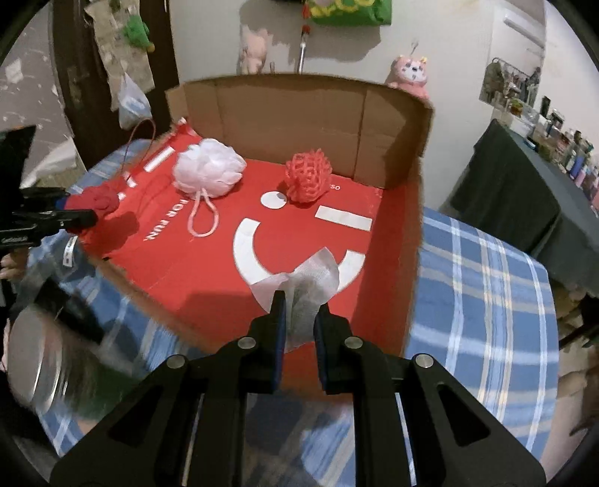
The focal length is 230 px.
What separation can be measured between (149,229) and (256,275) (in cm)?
16.5

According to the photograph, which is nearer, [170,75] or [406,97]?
[406,97]

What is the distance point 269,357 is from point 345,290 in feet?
0.46

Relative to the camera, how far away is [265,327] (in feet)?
0.29

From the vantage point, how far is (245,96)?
10.56 inches

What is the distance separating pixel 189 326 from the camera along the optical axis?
0.554ft

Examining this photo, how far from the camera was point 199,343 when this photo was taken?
13.8 centimetres

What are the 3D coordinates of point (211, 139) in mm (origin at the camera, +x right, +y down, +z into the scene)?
(-104, -120, 249)

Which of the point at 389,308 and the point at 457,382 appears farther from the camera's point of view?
the point at 389,308

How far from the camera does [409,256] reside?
15.4cm

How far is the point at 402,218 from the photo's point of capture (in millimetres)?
222

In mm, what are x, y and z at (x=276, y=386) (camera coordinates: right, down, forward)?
(-7, 49, 66)

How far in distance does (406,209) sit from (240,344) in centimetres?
20.3

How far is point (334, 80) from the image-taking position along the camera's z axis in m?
0.22

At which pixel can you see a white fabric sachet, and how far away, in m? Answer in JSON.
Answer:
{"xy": [311, 285], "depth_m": 0.117}

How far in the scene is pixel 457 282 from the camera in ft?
0.67

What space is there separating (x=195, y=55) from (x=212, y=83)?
50.33 inches

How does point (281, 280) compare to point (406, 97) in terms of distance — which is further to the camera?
point (406, 97)
